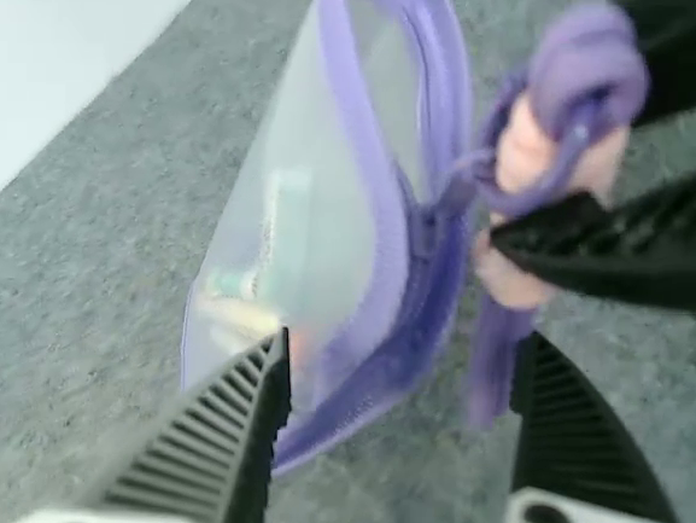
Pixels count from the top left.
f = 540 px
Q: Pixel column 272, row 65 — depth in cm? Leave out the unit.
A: 41.4
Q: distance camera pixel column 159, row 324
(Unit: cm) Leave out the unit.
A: 32.1
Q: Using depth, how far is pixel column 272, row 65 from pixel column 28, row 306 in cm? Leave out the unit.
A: 24.3
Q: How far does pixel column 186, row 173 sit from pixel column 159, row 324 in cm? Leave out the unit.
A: 11.6
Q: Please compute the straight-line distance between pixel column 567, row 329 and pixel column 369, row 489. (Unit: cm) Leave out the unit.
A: 11.4
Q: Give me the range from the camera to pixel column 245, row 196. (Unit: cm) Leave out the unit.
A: 35.3
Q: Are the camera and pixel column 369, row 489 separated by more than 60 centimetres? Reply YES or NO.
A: NO
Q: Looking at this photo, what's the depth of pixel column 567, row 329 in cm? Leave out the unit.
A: 25.2
